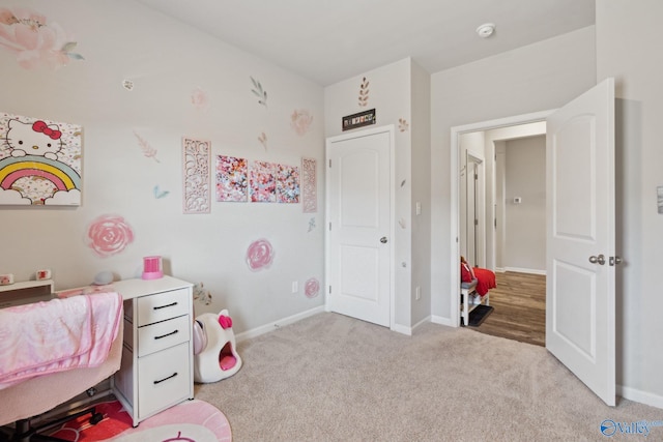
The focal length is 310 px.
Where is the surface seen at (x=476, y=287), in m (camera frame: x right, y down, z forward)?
(1.60, 0.73, 3.45)

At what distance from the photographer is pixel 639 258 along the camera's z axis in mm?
1901

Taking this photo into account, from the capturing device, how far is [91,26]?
1941mm

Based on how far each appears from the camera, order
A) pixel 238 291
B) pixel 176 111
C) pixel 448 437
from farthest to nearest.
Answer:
pixel 238 291, pixel 176 111, pixel 448 437

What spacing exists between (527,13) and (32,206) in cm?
346

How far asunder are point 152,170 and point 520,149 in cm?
626

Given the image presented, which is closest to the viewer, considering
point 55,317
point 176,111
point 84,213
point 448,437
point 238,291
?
point 55,317

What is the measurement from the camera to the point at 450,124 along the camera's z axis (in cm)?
316

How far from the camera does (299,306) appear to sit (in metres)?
3.35

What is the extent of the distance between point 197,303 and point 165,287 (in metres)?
0.66

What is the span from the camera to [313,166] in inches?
136

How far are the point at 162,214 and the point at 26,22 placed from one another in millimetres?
1275

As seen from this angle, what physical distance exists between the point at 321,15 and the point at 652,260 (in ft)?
8.78

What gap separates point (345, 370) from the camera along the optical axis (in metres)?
2.31

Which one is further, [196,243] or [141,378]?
[196,243]

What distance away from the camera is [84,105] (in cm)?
192

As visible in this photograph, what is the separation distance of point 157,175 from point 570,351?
3228 millimetres

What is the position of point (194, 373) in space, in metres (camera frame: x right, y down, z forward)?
(-0.93, 1.03, 2.11)

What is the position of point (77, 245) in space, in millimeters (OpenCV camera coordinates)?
(-1555, 152, 1903)

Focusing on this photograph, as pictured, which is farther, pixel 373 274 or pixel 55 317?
pixel 373 274

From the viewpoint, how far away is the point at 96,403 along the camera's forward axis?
6.28 ft

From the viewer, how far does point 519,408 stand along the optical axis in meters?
1.86
